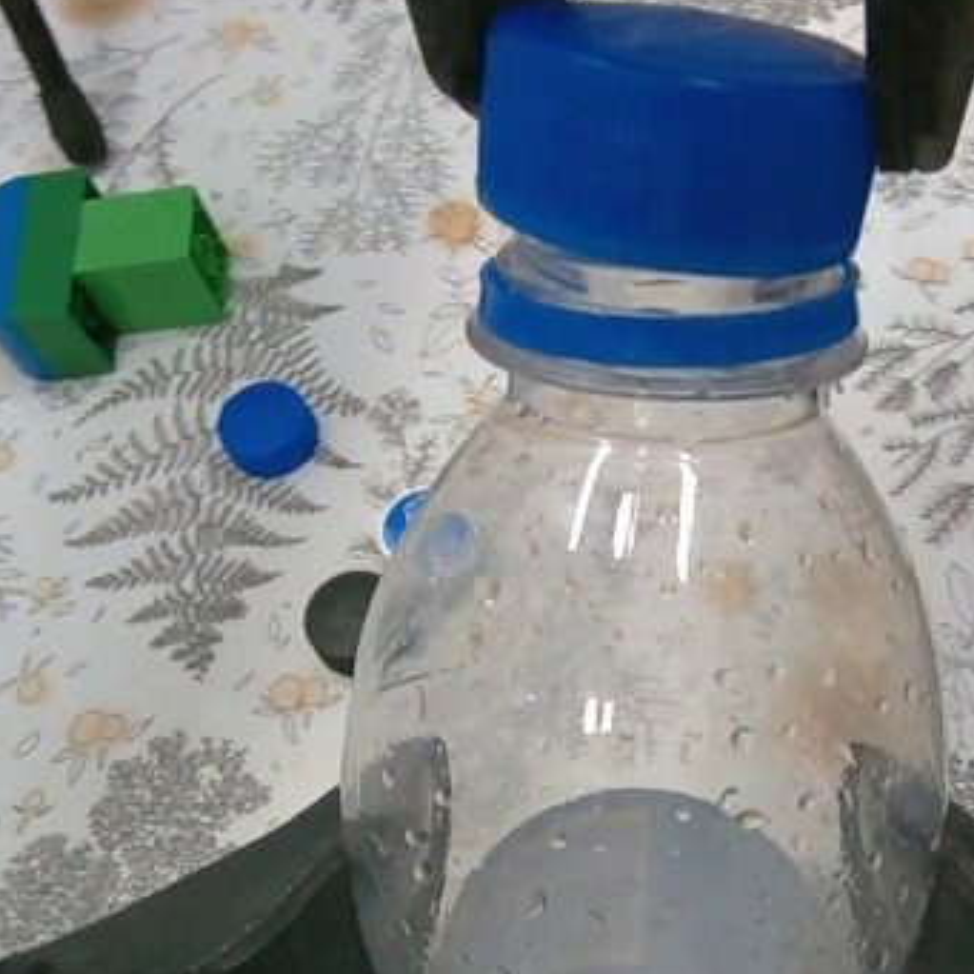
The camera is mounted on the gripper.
**If air were blown at the bottle at (644, 764) from the outside inward toward the photo's middle, which way would the bottle at (644, 764) be pushed, right or left?**
left

**Splitting the photo down the middle, which half would be safe to throw away if the plain blue cap at (664, 138) is needed, left or right?**
left

